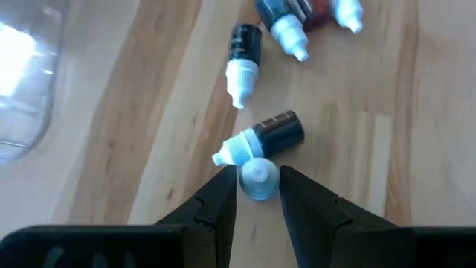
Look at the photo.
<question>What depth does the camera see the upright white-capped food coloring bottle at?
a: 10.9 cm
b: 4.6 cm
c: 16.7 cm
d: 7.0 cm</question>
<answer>a: 10.9 cm</answer>
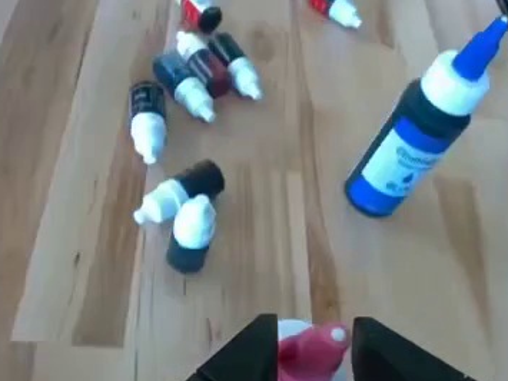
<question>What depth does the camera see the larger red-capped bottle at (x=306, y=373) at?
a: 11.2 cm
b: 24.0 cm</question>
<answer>a: 11.2 cm</answer>
